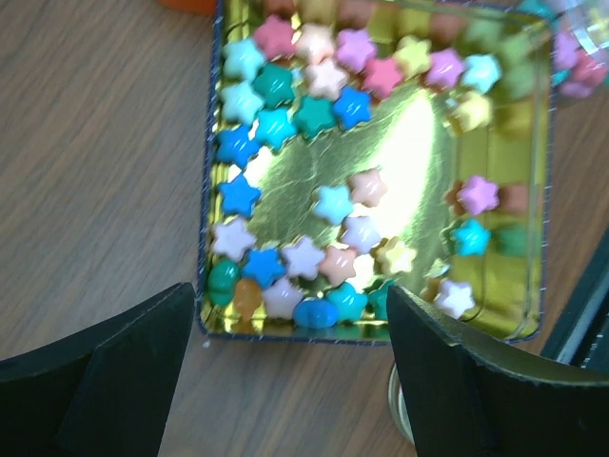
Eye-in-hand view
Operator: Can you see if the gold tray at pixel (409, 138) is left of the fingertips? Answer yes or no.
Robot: no
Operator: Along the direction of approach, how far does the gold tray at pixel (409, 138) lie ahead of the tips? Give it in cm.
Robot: 11.0 cm
